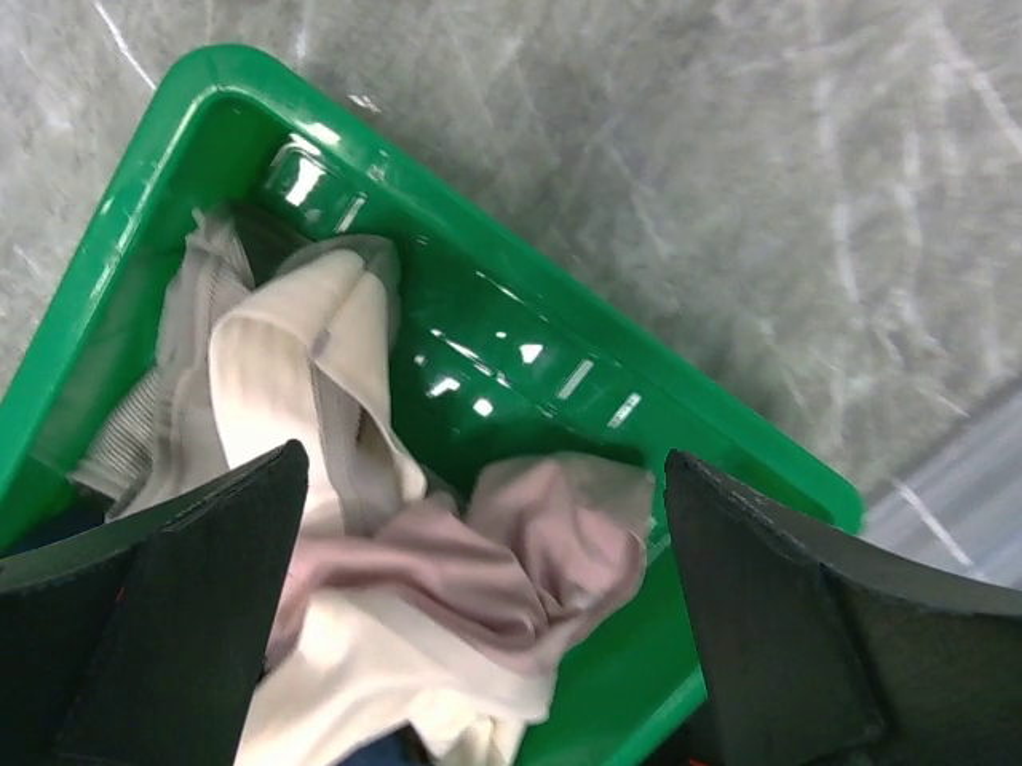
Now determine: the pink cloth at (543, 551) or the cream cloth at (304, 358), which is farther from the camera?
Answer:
the pink cloth
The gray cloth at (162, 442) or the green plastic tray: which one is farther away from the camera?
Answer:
the green plastic tray
